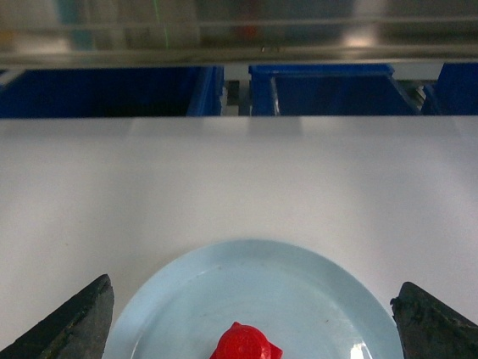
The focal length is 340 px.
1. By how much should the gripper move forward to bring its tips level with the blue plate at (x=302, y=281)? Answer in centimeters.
Roughly 11.4 centimeters ahead of the tips.
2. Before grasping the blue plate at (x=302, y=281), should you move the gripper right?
Yes.
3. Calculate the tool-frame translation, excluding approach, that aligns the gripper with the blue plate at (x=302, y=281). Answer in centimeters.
The gripper should go 4.6 centimeters to the right and 9.9 centimeters down.
